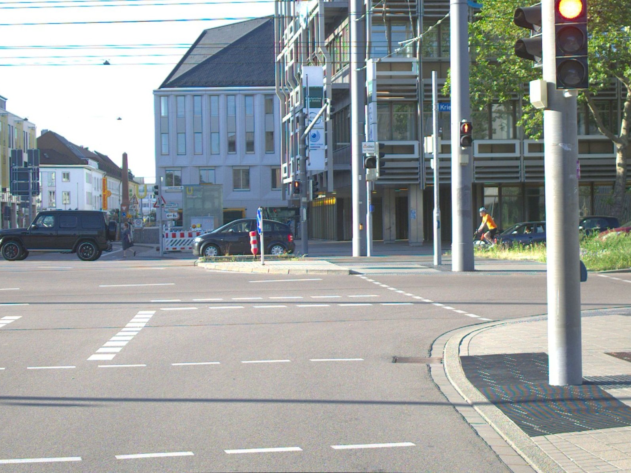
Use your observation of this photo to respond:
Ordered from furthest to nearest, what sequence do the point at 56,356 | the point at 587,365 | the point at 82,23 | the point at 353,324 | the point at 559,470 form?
the point at 82,23
the point at 353,324
the point at 56,356
the point at 587,365
the point at 559,470

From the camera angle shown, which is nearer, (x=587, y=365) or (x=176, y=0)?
(x=587, y=365)

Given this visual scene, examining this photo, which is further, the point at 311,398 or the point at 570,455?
the point at 311,398

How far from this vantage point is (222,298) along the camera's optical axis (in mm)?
22789

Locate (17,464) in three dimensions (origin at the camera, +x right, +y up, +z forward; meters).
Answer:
(-1.78, -1.35, 8.06)

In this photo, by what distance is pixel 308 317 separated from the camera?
1900 centimetres

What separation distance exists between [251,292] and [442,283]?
12.8ft

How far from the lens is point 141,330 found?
56.1 ft

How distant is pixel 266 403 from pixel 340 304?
10.6 m

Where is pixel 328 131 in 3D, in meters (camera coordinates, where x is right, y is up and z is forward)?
(0.64, 5.15, 66.91)

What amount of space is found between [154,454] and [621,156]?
202 ft

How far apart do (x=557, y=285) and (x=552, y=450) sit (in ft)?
56.4

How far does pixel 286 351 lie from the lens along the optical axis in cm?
1445

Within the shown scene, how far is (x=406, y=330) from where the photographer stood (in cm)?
1706

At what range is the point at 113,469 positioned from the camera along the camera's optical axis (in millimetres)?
7901

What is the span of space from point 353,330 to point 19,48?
19268 millimetres

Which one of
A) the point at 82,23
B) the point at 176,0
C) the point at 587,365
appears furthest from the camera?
the point at 82,23

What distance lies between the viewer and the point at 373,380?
39.4 feet

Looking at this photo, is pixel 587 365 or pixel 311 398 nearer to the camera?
pixel 311 398

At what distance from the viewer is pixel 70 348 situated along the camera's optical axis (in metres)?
14.8

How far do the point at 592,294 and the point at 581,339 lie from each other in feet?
28.6

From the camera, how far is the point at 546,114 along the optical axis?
73260 millimetres

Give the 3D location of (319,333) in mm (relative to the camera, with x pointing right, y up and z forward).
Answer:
(47, -1168, 16378)
